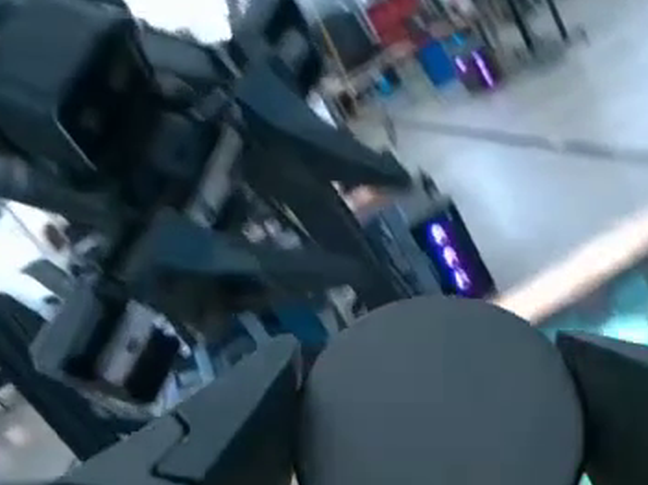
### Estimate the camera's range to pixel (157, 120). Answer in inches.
9.7 inches.

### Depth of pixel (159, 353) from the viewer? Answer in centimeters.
23.6 centimeters.

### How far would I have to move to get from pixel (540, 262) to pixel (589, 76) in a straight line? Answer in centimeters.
301.3 centimeters.

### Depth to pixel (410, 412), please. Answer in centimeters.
9.2 centimeters.

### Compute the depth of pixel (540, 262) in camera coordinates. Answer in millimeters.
2731 millimeters.

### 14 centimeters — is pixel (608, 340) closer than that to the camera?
Yes.

